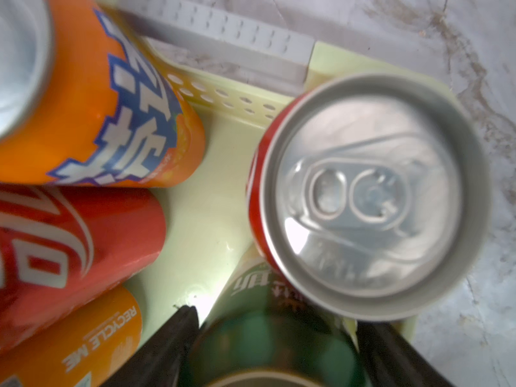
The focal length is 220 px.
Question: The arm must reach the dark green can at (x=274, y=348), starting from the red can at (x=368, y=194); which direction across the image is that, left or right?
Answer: Left.

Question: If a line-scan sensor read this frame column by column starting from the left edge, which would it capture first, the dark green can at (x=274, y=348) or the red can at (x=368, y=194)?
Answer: The dark green can.

